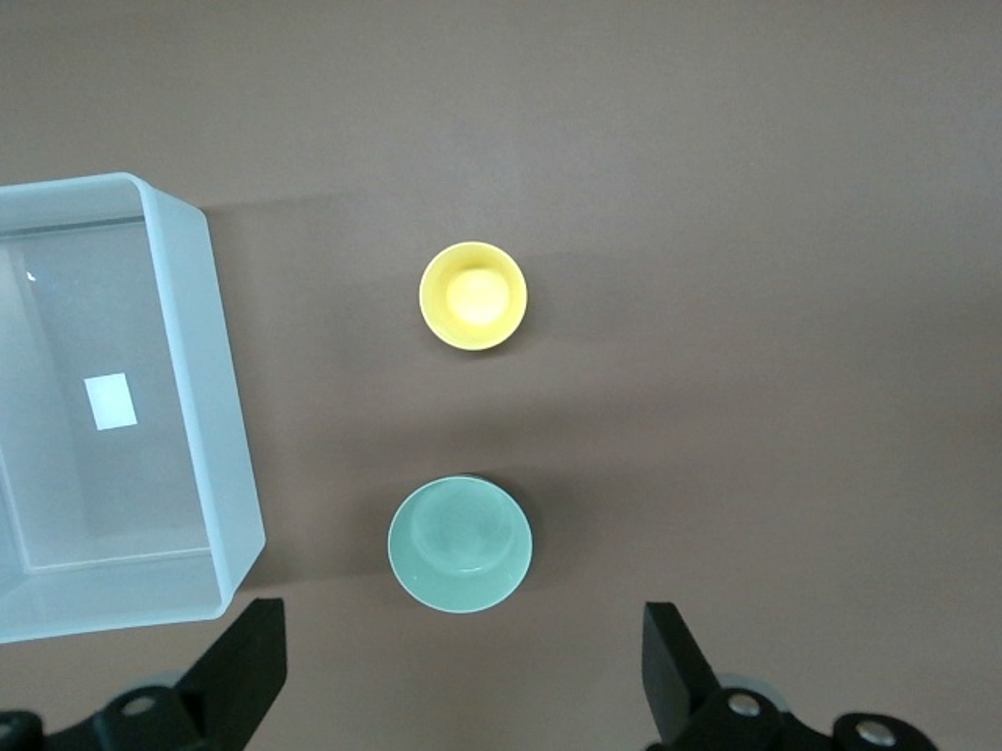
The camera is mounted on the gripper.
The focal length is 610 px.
Tell me if the bowl at (462, 542) is up or down from the cup at (473, 296) in this photo.
Down.
Does the bowl at (462, 542) span less than 0.2 m in width? True or false?
True.
